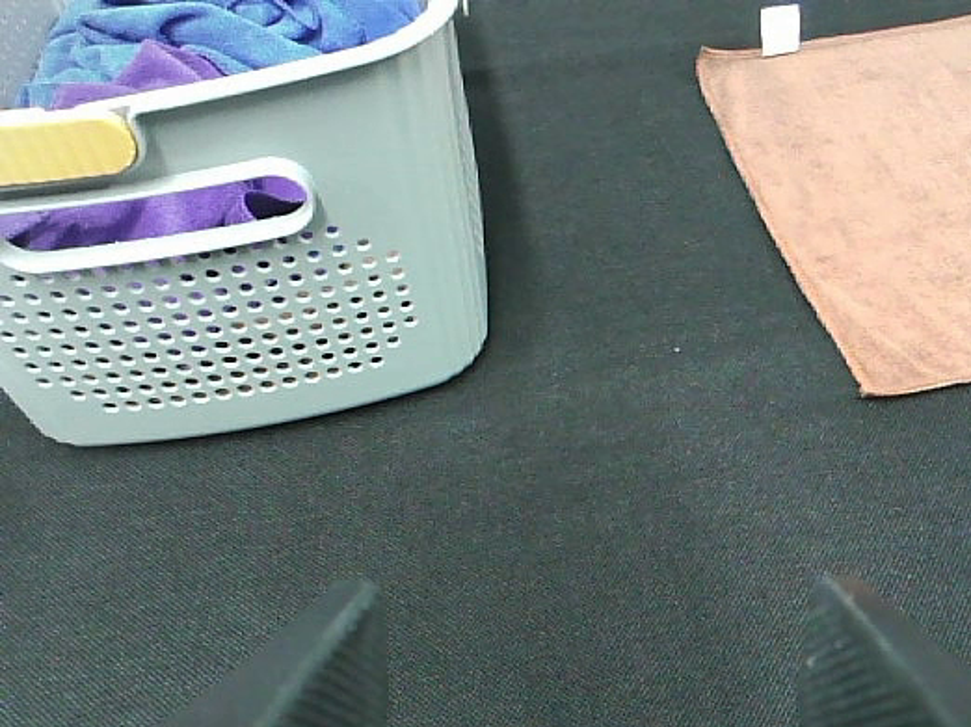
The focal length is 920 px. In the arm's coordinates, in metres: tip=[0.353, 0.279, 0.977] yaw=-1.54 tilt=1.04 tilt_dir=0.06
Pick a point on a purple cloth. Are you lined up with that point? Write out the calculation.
Purple cloth: at (170, 207)
Going straight down, the gripper lands: below the picture
Error right in the picture ~ -0.172 m
Error up in the picture ~ 0.241 m
Picture right, in the arm's axes = (cos(yaw), sin(yaw)) = (cos(-1.54), sin(-1.54)) = (0.031, -1.000)
Picture up, in the arm's axes = (-sin(yaw), cos(yaw)) = (1.000, 0.031)
Move = error right * picture right + error up * picture up = -0.172 * (0.031, -1.000) + 0.241 * (1.000, 0.031) = (0.236, 0.179) m
New position = tip + move = (0.353, 0.279) + (0.236, 0.179) = (0.589, 0.458) m
Length of the move = sqrt(0.236**2 + 0.179**2) = 0.296 m
Lined up (within 0.02 m)? 0.296 >= 0.02, so no
